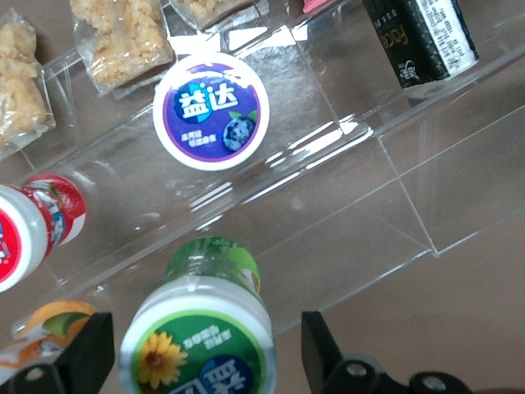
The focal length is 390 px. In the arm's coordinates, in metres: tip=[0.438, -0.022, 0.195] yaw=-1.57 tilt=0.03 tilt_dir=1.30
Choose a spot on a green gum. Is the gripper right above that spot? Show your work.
Green gum: at (198, 363)
Spot straight below the gripper: (210, 320)
Error right in the picture ~ -0.001 m
Error up in the picture ~ -0.002 m
Picture right, in the arm's axes = (cos(yaw), sin(yaw)) = (cos(-1.57), sin(-1.57)) = (0.001, -1.000)
Picture up, in the arm's axes = (-sin(yaw), cos(yaw)) = (1.000, 0.001)
Move = error right * picture right + error up * picture up = -0.001 * (0.001, -1.000) + (-0.002) * (1.000, 0.001) = (-0.002, 0.001) m
New position = tip + move = (0.438, -0.022) + (-0.002, 0.001) = (0.436, -0.021) m
Distance to move = sqrt((-0.002)**2 + 0.001**2) = 0.002 m
Lined up (within 0.02 m)? 0.002 < 0.02, so yes
